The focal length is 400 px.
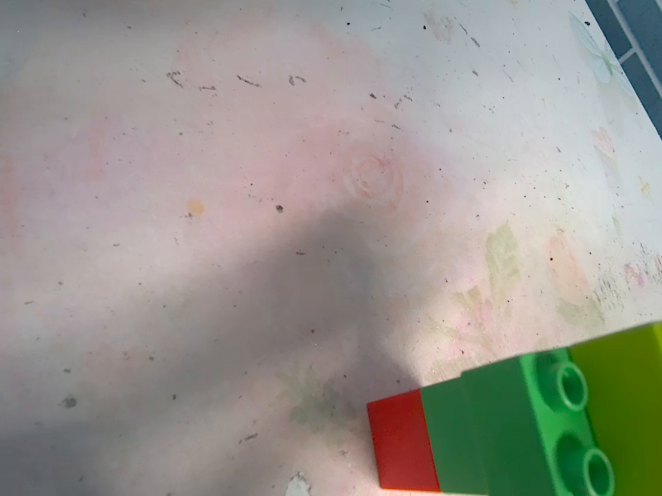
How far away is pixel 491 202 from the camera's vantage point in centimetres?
23.9

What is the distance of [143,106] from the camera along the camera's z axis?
17.2 cm

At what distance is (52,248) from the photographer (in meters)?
0.14

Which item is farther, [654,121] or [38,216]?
[654,121]

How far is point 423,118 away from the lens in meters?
0.24

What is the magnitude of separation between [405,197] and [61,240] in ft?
0.46

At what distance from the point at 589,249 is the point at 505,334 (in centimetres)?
12.7

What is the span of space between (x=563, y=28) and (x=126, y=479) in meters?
0.48

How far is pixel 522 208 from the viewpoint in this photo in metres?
0.25

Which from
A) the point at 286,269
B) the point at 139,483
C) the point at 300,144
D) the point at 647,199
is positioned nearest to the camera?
the point at 139,483

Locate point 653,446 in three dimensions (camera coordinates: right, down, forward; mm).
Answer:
(66, 38, 68)

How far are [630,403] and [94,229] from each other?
0.16 metres

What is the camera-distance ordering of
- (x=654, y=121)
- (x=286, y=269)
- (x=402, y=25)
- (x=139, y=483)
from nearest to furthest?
(x=139, y=483) < (x=286, y=269) < (x=402, y=25) < (x=654, y=121)

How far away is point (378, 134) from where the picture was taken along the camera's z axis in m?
0.22

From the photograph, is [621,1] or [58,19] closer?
[58,19]

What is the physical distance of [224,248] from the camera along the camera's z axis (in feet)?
0.53

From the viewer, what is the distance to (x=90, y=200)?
0.496 ft

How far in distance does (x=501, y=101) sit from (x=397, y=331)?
19.9 centimetres

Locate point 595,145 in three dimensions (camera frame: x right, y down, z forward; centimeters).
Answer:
(23.9, -8.7, 33.5)

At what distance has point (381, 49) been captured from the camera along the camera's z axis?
24.7 centimetres

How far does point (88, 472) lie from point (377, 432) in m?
0.09

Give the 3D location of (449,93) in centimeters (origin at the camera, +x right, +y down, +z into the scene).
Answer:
(7.9, -9.4, 26.2)

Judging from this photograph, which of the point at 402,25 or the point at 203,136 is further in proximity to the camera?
the point at 402,25
